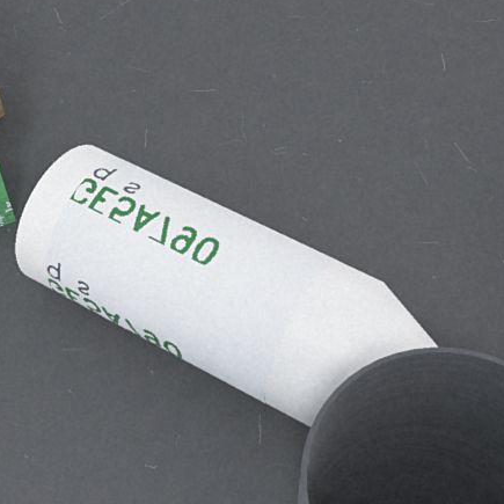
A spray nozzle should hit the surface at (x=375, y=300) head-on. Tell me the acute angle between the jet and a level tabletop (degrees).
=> 58
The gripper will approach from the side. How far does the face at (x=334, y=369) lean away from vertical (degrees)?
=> 43
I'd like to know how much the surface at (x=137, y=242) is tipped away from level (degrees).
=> 24
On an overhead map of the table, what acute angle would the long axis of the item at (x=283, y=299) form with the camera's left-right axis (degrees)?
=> 30
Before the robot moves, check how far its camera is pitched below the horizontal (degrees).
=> 55
